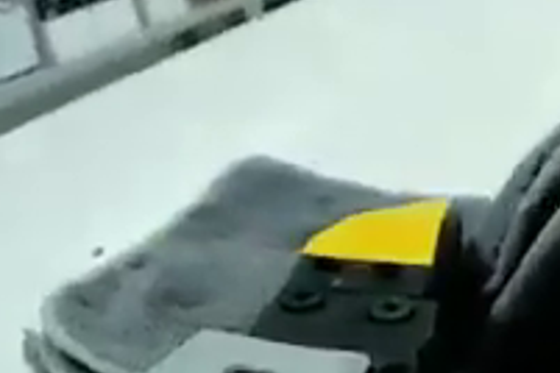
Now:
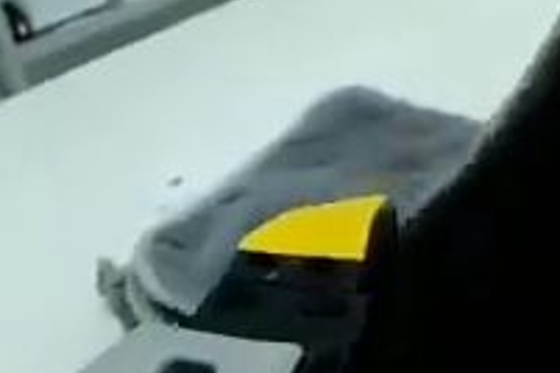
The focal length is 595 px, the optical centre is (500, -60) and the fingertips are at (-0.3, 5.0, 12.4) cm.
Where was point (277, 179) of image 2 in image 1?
[181, 249]
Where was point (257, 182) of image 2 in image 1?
[163, 251]
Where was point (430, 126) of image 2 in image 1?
[336, 195]
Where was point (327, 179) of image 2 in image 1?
[234, 249]
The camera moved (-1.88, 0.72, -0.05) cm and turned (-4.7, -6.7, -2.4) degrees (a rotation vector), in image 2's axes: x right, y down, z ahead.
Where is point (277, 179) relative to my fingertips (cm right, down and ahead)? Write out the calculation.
Match in image 1: (181, 249)
Lens distortion: too large to triangulate
Depth ≈ 23.6 cm
Right of the camera ≈ -9.9 cm
Down from the camera ≈ 10.7 cm
From the fingertips = (right, down, depth) − fingertips = (-9.9, 10.7, 23.6) − (-0.3, 5.0, 12.4) = (-9.6, 5.7, 11.2) cm
Is that point where the fingertips would close? no
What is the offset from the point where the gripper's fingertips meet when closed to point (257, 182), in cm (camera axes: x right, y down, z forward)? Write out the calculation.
Match in image 1: (163, 251)
Lens distortion: too large to triangulate
Depth ≈ 23.4 cm
Right of the camera ≈ -10.9 cm
Down from the camera ≈ 10.8 cm
From the fingertips = (right, down, depth) − fingertips = (-10.9, 10.8, 23.4) − (-0.3, 5.0, 12.4) = (-10.6, 5.8, 11.0) cm
Is that point where the fingertips would close? no
